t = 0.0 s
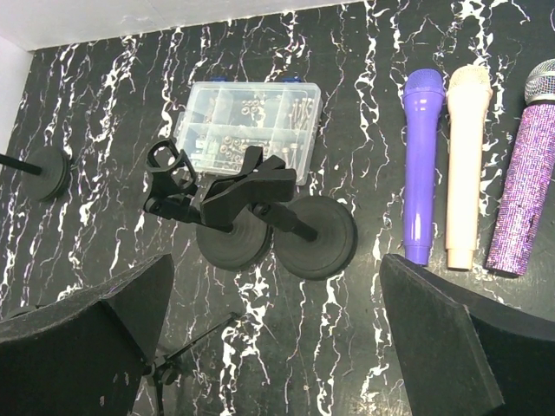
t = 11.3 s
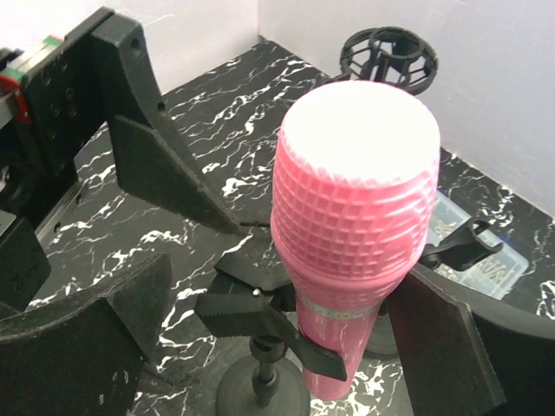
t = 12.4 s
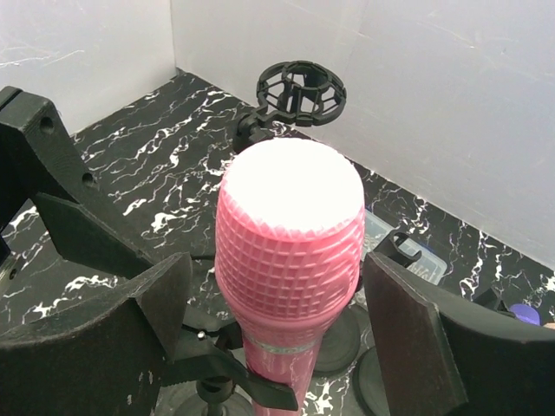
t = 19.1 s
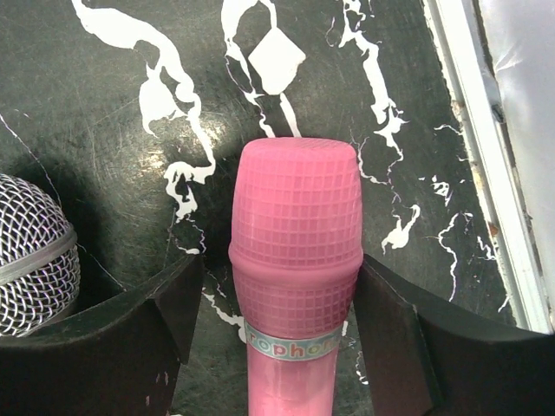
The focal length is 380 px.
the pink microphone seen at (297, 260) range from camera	10.6 cm.
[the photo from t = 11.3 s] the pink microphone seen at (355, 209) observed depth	8.4 cm.
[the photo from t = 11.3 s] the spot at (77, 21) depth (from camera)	59.0 cm.
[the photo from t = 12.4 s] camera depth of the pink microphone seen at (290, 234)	8.8 cm.
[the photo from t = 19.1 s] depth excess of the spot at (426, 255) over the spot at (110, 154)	2.2 cm.
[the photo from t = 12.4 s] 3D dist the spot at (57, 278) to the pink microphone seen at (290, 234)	53.3 cm.
